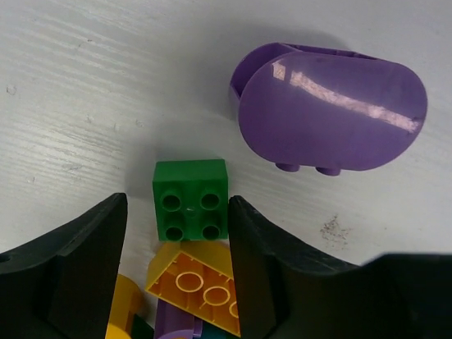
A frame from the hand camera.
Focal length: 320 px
is the green brick at (x=191, y=188) thinner than 6 cm across
A. No
B. Yes
B
What's the depth of the green brick at (x=191, y=188) in this frame?
A. 27 cm
B. 13 cm
B
